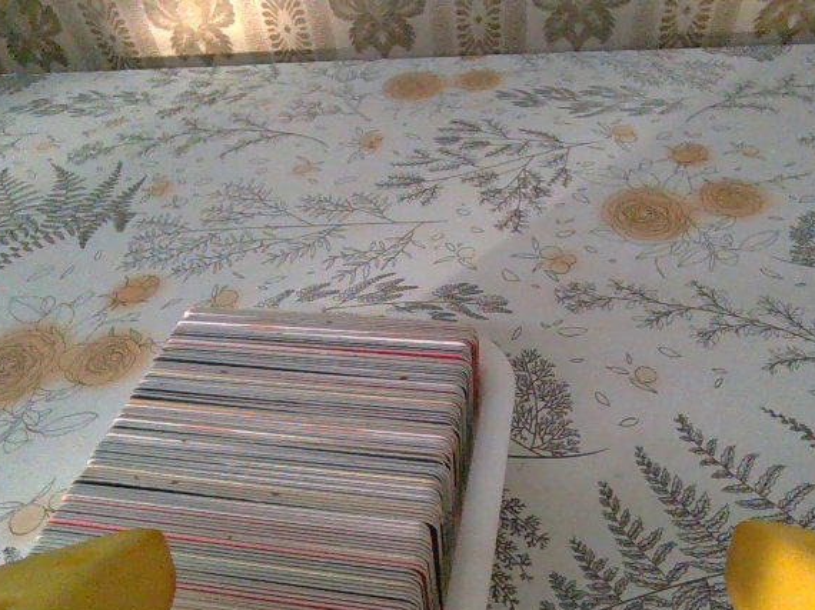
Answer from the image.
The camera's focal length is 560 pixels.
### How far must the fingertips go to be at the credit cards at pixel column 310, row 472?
The Euclidean distance from the gripper fingertips to the credit cards at pixel column 310, row 472 is 4.3 cm.

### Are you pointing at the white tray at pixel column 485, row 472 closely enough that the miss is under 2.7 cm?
Yes.

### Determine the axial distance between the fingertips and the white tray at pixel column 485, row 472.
Only counting the approach direction, the white tray at pixel column 485, row 472 is forward of the fingertip plane by 4.0 cm.

